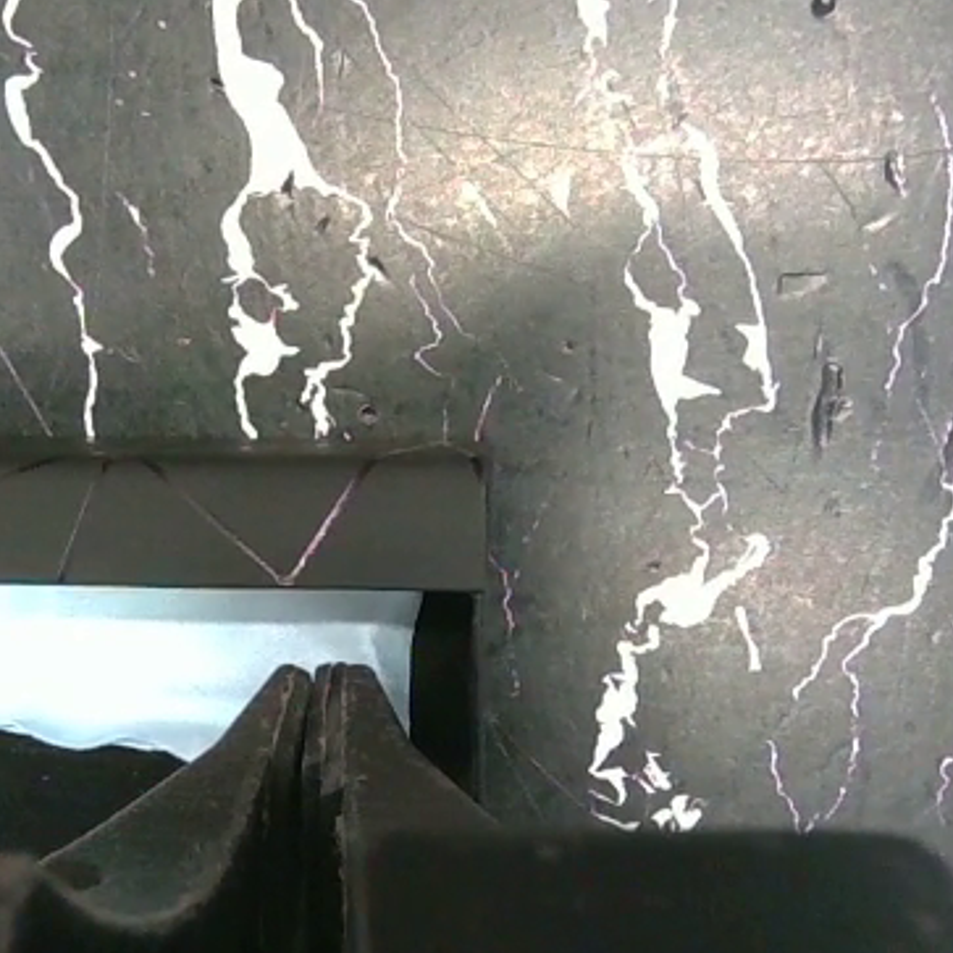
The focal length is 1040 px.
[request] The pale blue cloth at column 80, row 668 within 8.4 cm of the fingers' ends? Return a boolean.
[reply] true
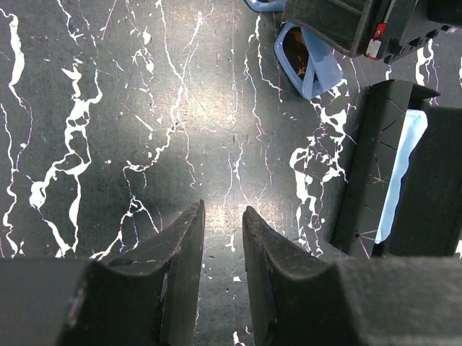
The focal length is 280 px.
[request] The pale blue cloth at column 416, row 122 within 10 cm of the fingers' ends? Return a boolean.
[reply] false
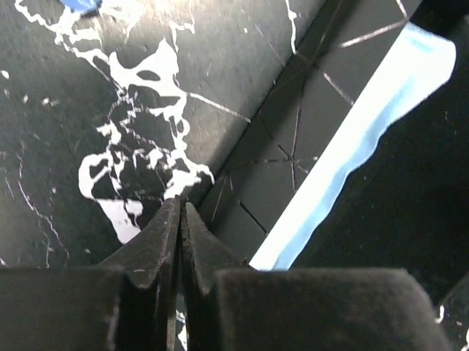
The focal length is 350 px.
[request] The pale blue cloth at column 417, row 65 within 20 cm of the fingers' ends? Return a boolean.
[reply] true
